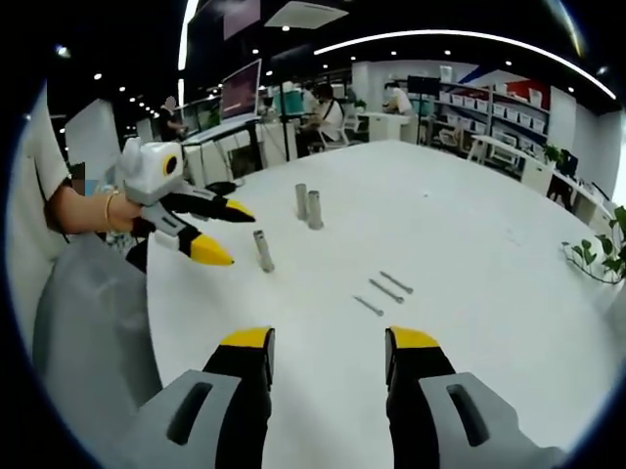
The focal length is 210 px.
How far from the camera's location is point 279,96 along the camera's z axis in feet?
5.423

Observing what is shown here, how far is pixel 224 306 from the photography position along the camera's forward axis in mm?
229

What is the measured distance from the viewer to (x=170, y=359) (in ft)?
0.527

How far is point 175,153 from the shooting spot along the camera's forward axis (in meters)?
0.182

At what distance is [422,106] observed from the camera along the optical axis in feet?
10.085

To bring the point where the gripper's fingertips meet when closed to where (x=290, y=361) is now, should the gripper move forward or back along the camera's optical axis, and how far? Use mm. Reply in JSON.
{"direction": "forward", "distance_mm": 50}

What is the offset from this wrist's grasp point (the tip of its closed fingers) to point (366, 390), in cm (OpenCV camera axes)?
(3.4, 7.4, 2.1)

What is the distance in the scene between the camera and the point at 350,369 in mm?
165

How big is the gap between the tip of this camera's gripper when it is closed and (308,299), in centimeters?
11.3

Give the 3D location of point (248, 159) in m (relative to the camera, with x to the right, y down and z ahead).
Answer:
(-0.962, -1.023, 2.435)

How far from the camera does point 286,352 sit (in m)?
0.183

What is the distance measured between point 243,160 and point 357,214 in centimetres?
246.5

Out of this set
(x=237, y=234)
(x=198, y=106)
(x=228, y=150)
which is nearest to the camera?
(x=237, y=234)

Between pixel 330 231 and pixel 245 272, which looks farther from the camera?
pixel 330 231

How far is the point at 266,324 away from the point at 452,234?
0.331 meters

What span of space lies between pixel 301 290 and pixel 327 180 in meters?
0.361

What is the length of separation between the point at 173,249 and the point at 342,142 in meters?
2.487

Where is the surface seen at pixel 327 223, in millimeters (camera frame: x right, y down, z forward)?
(7, -27, 366)

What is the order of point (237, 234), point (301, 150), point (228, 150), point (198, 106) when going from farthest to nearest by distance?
point (198, 106) → point (301, 150) → point (228, 150) → point (237, 234)

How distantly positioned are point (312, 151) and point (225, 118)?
179.6 centimetres

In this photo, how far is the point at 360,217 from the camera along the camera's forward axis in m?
0.377

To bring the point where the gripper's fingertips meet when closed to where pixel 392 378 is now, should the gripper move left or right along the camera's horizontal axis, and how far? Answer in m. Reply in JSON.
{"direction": "right", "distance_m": 0.026}

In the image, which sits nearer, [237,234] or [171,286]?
[171,286]

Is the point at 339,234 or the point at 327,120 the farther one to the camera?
the point at 327,120

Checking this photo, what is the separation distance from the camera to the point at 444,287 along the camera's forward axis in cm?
23.2

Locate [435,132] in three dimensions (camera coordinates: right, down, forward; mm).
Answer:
(2639, -2496, 3894)

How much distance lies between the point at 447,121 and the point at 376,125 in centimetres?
242.3
